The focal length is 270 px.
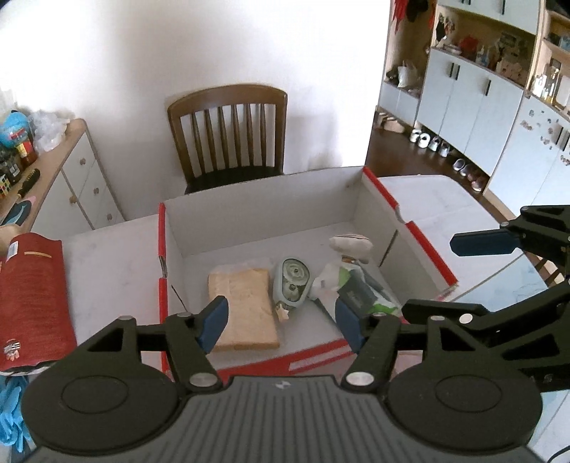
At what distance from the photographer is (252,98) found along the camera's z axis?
888 mm

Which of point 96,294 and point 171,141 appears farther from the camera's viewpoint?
point 171,141

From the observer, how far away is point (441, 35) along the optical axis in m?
1.546

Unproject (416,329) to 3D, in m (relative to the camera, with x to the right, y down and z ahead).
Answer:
(0.050, 0.034, 0.085)

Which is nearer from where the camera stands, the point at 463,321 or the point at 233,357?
the point at 463,321

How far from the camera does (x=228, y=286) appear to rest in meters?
0.309

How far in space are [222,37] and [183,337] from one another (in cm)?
99.3

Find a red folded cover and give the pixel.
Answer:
(32, 299)

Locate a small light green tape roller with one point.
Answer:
[294, 283]

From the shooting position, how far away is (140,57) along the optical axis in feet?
2.187

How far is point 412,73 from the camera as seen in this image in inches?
83.70

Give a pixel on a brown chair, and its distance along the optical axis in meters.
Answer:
(228, 132), 0.996 meters

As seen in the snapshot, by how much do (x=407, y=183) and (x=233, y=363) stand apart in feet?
1.520

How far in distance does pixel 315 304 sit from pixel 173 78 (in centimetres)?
90.5

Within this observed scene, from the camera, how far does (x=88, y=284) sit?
1.083 feet

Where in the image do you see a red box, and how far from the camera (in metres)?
(410, 228), 0.277 metres

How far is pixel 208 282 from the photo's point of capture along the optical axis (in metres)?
0.316

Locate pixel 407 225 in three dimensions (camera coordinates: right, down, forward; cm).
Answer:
(14.3, -1.4, 28.1)

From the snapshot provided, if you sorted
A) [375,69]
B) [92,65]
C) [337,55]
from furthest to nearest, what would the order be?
[375,69] > [337,55] > [92,65]

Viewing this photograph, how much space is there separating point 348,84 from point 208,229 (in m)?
1.018

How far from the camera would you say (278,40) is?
79.2 centimetres

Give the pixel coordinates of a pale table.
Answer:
(110, 256)

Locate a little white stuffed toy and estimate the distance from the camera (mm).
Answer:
(351, 246), 293 mm
